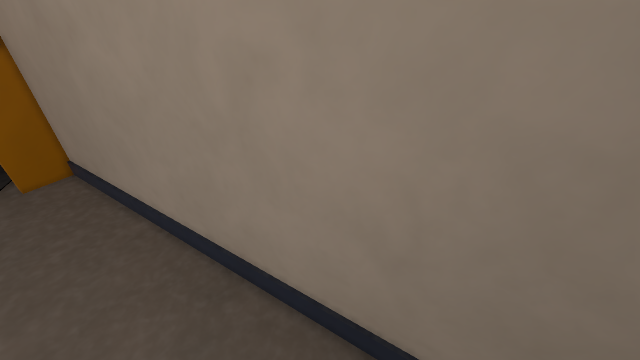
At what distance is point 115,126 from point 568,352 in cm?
175.6

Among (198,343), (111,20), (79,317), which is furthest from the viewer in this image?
(79,317)

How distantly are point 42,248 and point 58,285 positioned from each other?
329 mm

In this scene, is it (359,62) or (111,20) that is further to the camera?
(111,20)

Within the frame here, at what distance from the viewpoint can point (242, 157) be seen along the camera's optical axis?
0.860 m

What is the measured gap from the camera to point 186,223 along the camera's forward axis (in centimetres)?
134.3

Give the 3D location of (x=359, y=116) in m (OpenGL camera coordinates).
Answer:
(0.086, 0.139, -0.581)

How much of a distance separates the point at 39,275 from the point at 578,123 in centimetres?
195.0

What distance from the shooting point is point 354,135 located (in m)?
0.609

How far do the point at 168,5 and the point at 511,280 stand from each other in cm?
108.3

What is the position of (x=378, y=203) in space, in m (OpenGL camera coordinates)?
(0.146, -0.059, -0.664)

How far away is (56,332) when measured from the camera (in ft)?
3.352

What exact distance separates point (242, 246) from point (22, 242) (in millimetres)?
1248

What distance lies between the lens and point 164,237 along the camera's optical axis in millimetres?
1446

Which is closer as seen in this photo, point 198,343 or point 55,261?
point 198,343

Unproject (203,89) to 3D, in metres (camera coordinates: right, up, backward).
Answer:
(-0.352, 0.273, -0.804)

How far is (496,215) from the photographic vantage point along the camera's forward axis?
528mm

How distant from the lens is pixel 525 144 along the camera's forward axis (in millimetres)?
448

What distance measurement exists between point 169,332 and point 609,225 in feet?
4.333

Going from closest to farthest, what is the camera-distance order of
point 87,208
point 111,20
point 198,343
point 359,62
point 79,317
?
point 359,62 → point 111,20 → point 198,343 → point 79,317 → point 87,208

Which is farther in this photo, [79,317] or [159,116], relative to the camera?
[79,317]

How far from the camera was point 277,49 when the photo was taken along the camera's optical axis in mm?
609

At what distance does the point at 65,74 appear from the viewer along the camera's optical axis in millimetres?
1262
